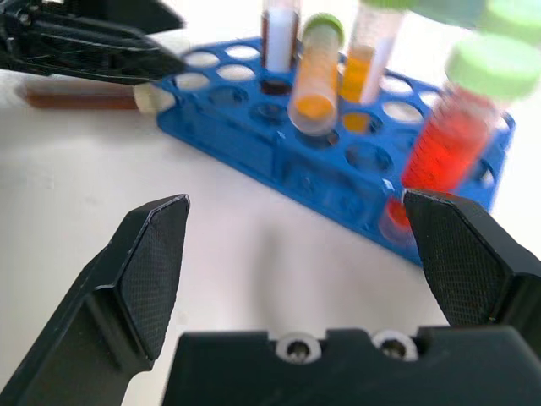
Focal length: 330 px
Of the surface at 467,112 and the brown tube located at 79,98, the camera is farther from the brown tube located at 79,98.
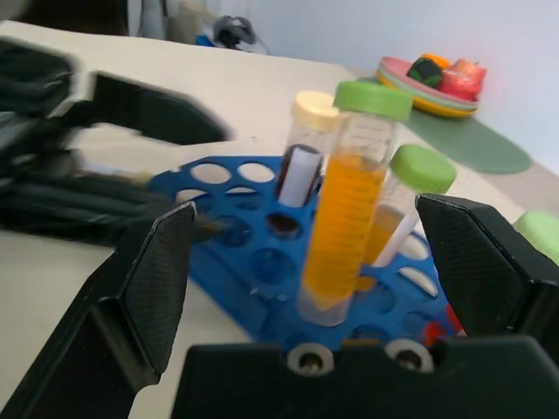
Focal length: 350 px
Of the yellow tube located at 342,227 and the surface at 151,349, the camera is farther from the yellow tube located at 342,227.
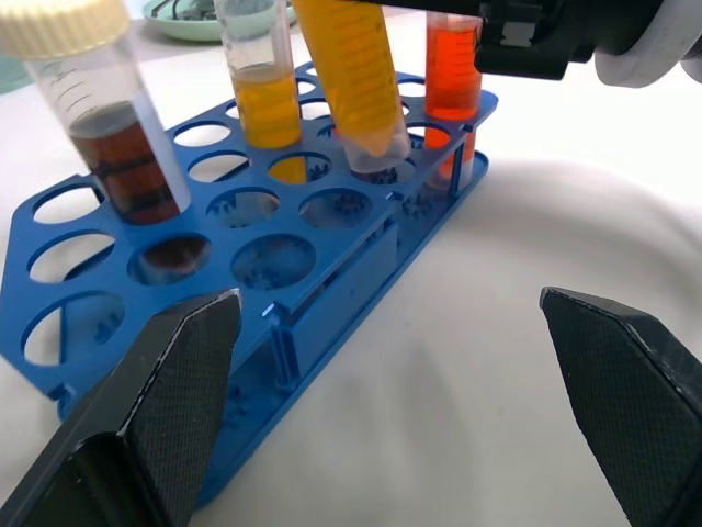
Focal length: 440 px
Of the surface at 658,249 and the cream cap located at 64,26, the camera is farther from the surface at 658,249.
